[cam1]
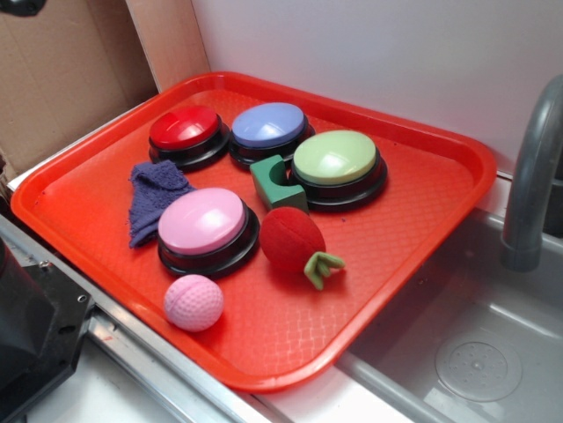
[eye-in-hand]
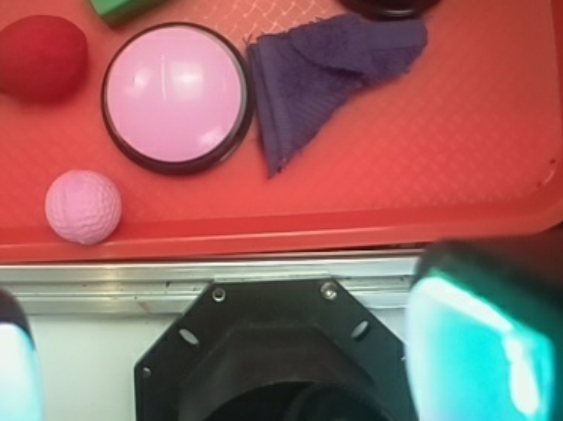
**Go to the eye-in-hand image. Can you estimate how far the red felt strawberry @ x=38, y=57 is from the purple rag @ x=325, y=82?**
Around 16 cm.

